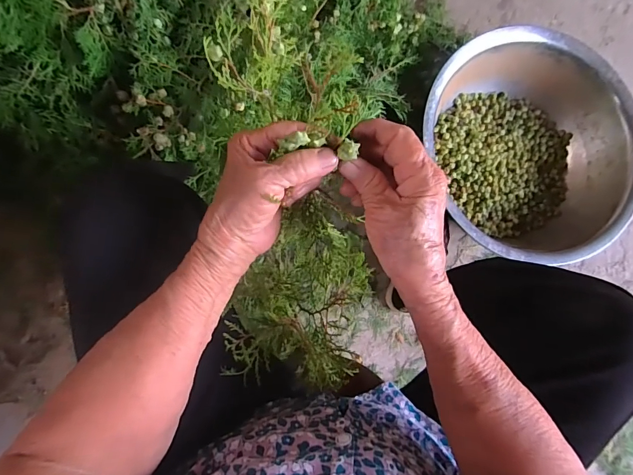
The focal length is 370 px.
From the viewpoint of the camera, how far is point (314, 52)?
23.83 inches

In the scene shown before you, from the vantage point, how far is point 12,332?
70.0 cm

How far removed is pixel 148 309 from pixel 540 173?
2.675 feet

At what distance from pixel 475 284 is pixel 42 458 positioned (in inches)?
20.95

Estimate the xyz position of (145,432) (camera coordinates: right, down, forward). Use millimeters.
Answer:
(-115, 133, 261)

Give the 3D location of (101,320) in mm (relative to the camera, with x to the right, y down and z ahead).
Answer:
(-172, 67, 313)

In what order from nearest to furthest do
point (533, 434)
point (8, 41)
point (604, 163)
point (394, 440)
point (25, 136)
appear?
point (533, 434)
point (394, 440)
point (8, 41)
point (25, 136)
point (604, 163)

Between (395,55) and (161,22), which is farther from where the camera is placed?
(395,55)

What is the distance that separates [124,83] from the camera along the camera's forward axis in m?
0.62

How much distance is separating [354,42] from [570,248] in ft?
1.80

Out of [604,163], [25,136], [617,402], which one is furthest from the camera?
[604,163]

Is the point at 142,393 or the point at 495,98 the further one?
the point at 495,98

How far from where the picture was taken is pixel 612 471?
76.5 cm

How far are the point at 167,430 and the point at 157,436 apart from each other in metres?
0.02

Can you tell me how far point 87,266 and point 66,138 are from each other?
0.42 meters

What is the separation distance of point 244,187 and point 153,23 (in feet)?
1.44

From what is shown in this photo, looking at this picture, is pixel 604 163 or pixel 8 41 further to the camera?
pixel 604 163

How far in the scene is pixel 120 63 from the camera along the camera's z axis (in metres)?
0.59

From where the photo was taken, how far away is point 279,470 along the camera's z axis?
0.887 ft

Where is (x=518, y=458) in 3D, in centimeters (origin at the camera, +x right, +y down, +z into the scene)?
(14.1, 15.3, 24.8)

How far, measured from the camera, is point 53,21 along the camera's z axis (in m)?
0.54

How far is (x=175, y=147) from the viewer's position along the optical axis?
0.64 meters

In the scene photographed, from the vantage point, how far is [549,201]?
0.78m
